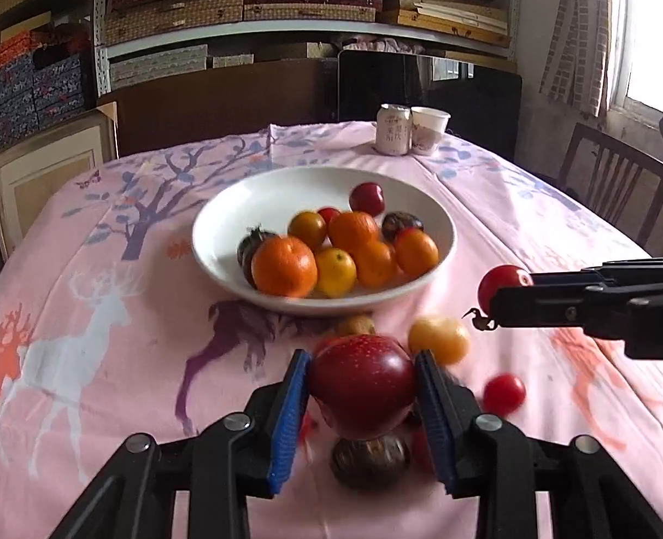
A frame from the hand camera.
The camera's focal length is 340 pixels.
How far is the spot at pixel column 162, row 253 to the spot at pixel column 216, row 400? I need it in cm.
Estimated: 19.7 centimetres.

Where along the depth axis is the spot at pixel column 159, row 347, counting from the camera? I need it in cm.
23.4 centimetres or so.

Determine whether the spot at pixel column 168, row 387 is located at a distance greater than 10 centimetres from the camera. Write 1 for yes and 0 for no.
1

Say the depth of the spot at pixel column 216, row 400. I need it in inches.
Looks like 7.9 inches.

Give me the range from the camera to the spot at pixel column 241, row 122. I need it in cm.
117.6 centimetres from the camera.

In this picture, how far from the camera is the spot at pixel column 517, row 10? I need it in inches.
Estimated at 47.5 inches.

